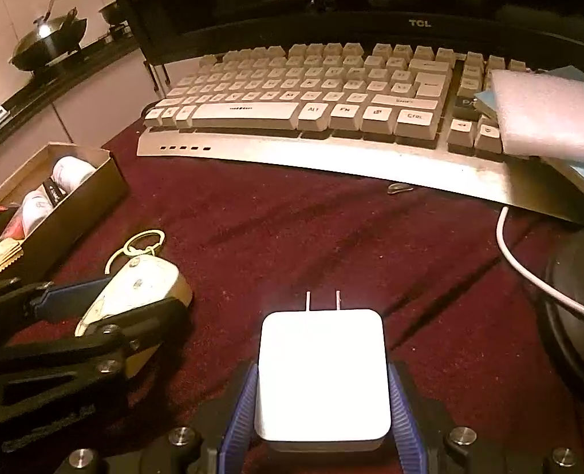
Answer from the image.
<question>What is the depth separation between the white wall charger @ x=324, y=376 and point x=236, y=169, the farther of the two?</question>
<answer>about 15.2 cm</answer>
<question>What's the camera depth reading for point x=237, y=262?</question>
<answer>about 19.2 cm</answer>
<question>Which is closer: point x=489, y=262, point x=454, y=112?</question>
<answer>point x=489, y=262</answer>
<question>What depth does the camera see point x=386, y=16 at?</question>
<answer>about 26.0 cm</answer>
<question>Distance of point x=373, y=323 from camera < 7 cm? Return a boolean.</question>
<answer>false</answer>
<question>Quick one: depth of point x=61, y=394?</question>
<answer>about 7.8 cm</answer>
